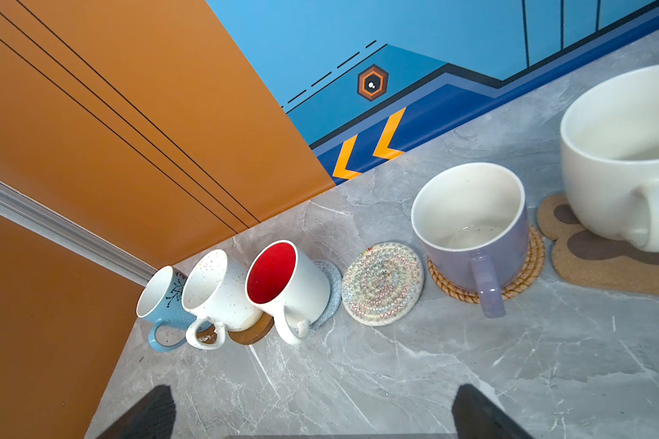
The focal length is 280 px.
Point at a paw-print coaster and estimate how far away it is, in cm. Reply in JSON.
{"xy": [617, 266], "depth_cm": 22.6}
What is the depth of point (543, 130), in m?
0.33
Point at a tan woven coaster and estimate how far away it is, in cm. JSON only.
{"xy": [531, 266], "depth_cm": 26.1}
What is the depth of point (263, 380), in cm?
37.4
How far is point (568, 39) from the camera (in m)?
0.36
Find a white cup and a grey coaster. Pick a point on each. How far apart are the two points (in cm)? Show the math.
White cup: pixel (638, 146), depth ~ 21.7 cm
Grey coaster: pixel (334, 297), depth ~ 37.4 cm
Difference in the image plane ~ 26.7 cm
Depth difference = 37.4 - 21.7 = 15.7 cm
Distance = sqrt(difference in the image plane**2 + depth difference**2) = sqrt(26.7**2 + 15.7**2) = 31.0 cm
